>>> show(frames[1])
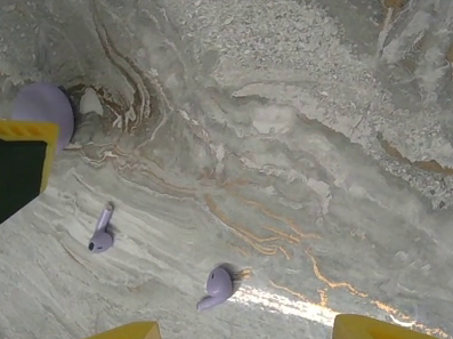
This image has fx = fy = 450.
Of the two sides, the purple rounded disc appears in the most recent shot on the left.
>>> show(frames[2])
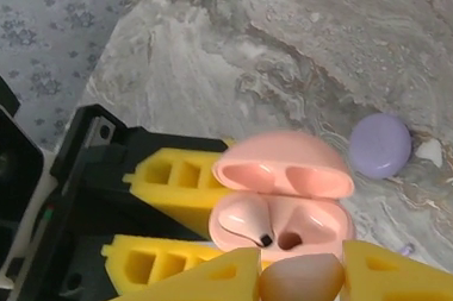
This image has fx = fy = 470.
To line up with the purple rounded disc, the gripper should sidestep right.
